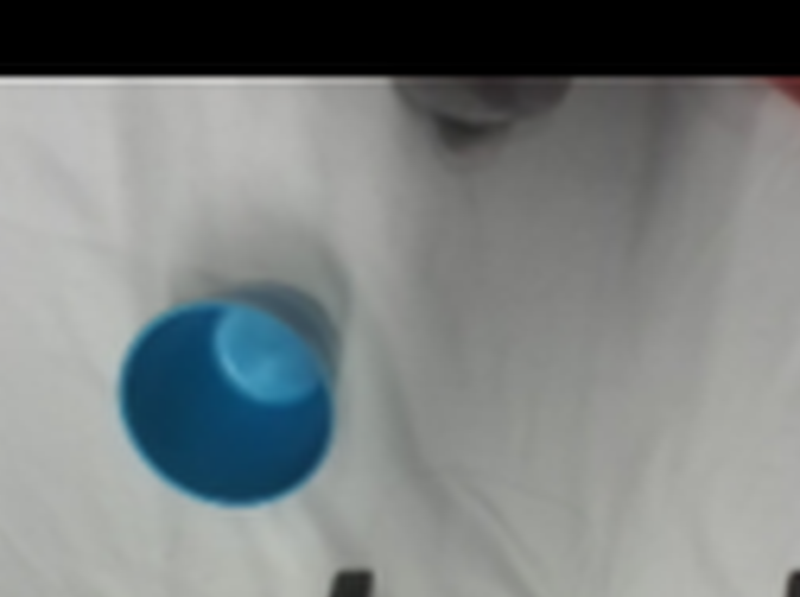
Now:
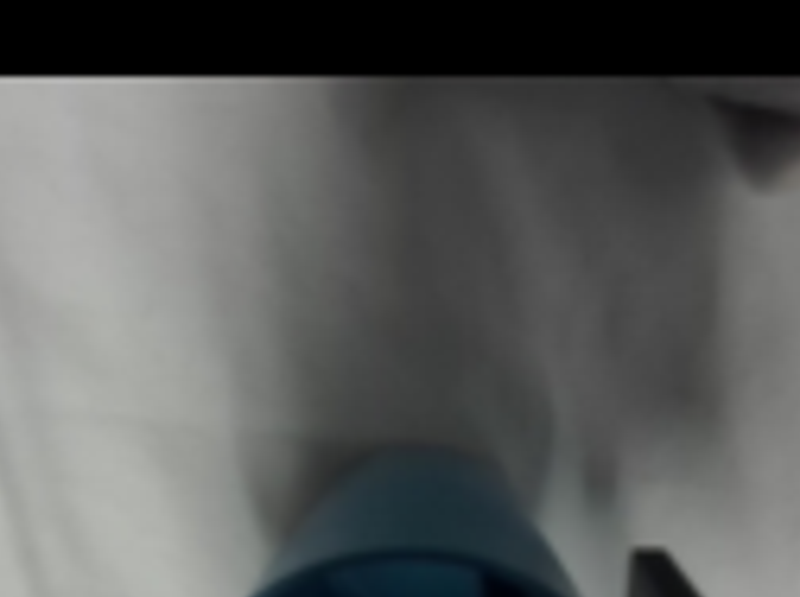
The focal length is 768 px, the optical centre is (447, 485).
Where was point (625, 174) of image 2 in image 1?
[403, 144]
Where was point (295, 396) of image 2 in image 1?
[210, 247]
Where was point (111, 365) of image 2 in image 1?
[104, 212]
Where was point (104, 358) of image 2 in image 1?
[100, 208]
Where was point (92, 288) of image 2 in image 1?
[97, 165]
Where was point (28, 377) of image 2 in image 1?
[53, 213]
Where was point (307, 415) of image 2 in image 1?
[217, 259]
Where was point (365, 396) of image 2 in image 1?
[251, 252]
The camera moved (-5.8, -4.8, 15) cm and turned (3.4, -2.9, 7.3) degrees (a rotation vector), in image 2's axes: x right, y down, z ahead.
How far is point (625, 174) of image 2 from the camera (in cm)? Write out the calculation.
In image 1: (403, 144)
Lens distortion: small
Without the rotation = (403, 144) rotated by (-3.4, 2.9, -7.3) degrees = (403, 204)
Disparity in x = 403 - 625 = -222 px
Pixels from centre = 403 - 447 = -44 px
Depth = (focal length * move right - pixels from centre * move ahead) / disparity = (768 * (-5.8) - (-44) * 15) / (-222) = (-4454.4 - (-660)) / (-222) = -3794.4 / (-222) = 17.1 cm
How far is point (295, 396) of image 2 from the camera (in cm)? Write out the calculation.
In image 1: (210, 247)
Lens distortion: small
Without the rotation = (210, 247) rotated by (-3.4, 2.9, -7.3) degrees = (231, 328)
Disparity in y = 328 - 396 = -68 px
Pixels from centre = 328 - 485 = -157 px
Depth = (focal length * move down - pixels from centre * move ahead) / disparity = (768 * (-4.8) - (-157) * 15) / (-68) = (-3686.4 - (-2355)) / (-68) = -1331.4 / (-68) = 19.6 cm
